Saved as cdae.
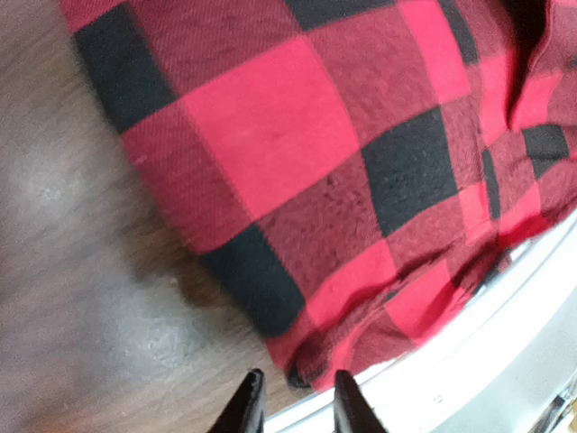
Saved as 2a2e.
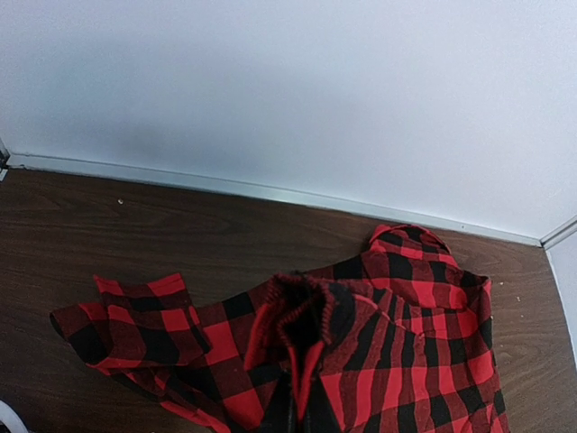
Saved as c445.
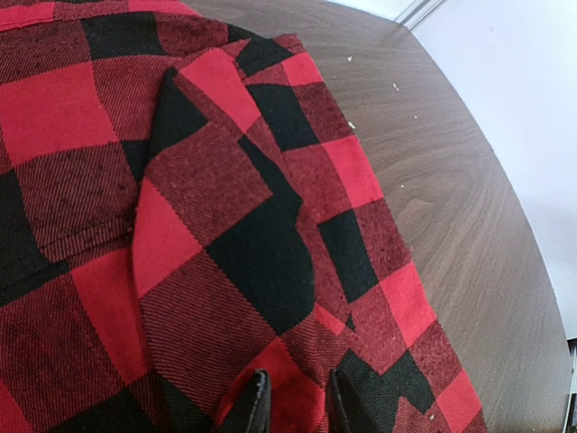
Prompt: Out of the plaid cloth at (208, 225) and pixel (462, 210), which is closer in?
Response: The plaid cloth at (208, 225).

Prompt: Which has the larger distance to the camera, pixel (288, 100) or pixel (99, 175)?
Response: Pixel (288, 100).

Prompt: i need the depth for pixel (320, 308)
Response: 11.6 centimeters.

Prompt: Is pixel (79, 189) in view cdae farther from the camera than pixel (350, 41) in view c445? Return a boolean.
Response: False

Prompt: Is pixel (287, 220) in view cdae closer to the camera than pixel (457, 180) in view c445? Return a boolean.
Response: True

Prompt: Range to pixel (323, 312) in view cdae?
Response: 11.4 centimeters.

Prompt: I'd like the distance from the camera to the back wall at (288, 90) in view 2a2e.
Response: 29.9 centimeters.

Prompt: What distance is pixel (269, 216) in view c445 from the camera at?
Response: 10.9 centimeters.

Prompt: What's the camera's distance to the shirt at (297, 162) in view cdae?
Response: 9.5 centimeters.

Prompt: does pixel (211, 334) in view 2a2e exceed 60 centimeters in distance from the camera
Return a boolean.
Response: False

